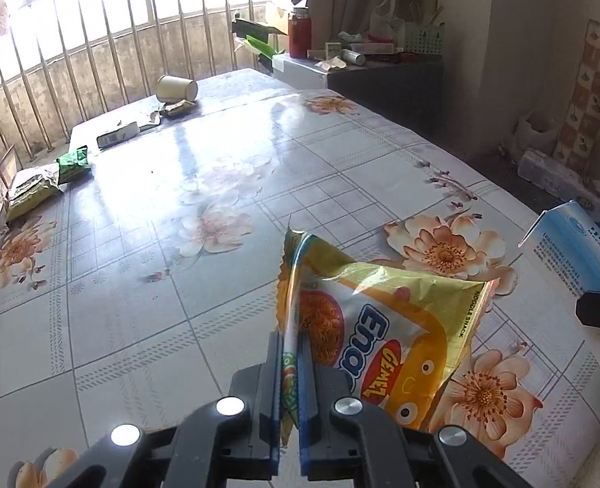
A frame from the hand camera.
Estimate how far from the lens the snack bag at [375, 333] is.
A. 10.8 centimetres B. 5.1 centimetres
A.
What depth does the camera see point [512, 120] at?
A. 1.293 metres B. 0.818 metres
A.
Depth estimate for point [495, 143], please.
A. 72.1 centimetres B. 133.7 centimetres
B.
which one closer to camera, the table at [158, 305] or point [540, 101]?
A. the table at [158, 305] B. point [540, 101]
A.
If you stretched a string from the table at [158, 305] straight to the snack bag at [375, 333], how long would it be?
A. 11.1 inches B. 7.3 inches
B.
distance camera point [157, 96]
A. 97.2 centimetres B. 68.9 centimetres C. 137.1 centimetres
B.
